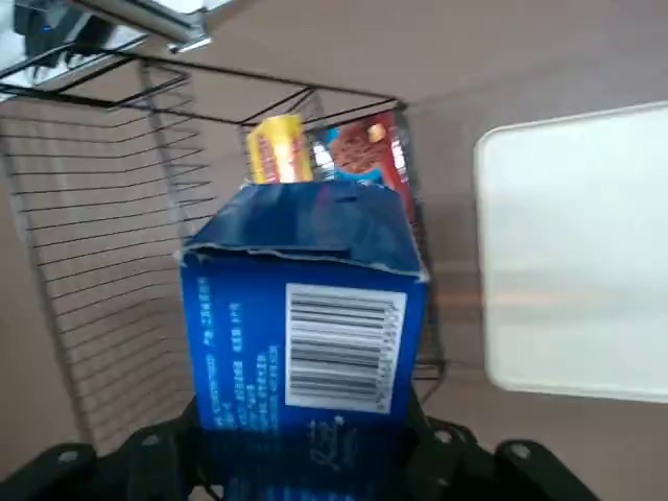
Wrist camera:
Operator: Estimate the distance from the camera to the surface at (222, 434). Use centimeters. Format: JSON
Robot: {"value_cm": 10.9}
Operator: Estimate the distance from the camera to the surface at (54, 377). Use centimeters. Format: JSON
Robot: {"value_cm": 105.2}
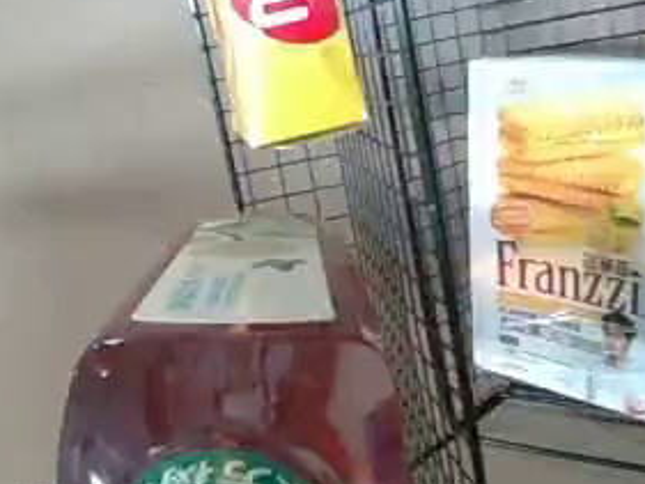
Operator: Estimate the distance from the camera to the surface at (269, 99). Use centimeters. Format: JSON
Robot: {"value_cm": 26.1}
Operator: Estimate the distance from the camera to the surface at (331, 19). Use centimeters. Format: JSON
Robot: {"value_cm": 25.7}
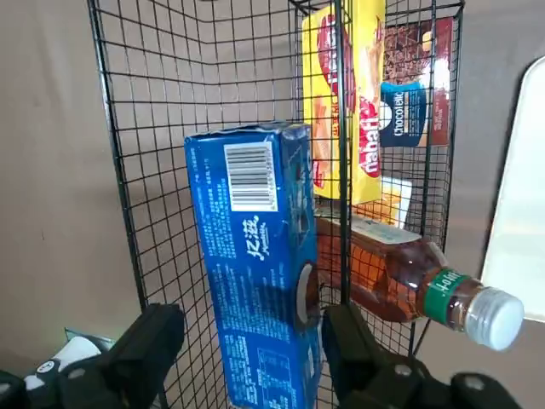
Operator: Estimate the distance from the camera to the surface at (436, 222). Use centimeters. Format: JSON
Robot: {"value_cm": 52.6}
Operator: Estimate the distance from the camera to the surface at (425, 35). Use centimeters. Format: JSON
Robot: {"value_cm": 40.9}
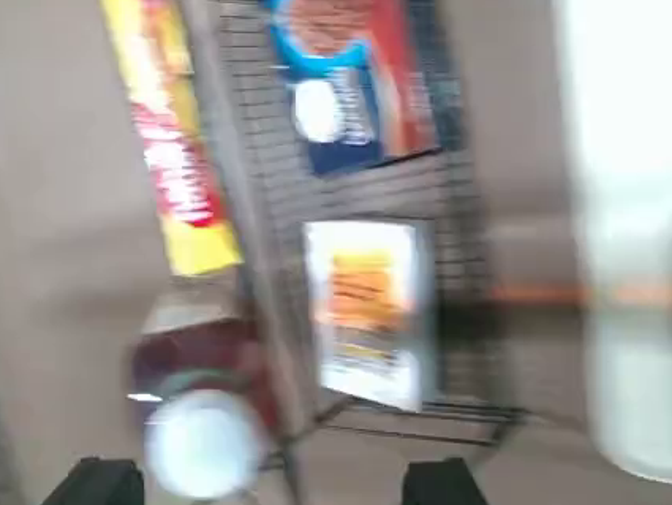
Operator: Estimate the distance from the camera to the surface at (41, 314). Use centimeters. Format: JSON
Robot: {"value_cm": 102.7}
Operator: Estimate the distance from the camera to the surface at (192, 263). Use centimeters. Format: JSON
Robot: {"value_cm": 37.5}
